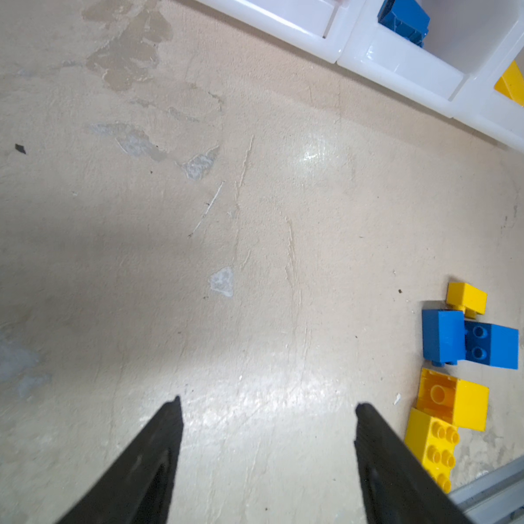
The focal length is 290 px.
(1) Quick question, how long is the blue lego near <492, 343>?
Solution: ~4.5 centimeters
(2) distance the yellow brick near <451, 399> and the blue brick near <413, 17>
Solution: ~29.2 centimeters
